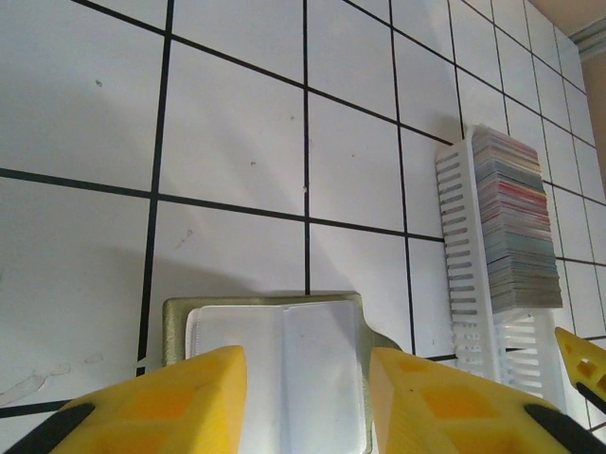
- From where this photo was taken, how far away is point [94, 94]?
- 19.1cm.
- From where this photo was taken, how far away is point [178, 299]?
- 19.5cm.
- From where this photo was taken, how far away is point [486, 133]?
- 30.7cm.
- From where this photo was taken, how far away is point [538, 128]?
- 50.1cm.
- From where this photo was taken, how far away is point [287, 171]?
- 25.2cm.
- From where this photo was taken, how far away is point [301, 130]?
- 26.5cm.
